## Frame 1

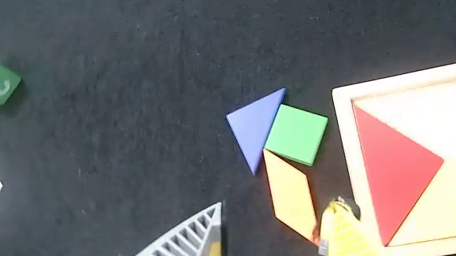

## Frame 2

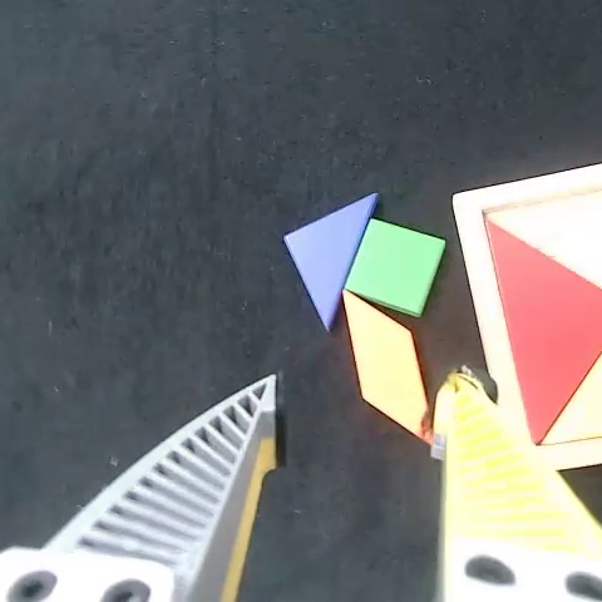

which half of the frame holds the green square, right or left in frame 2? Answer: Right
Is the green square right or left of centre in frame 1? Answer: Right
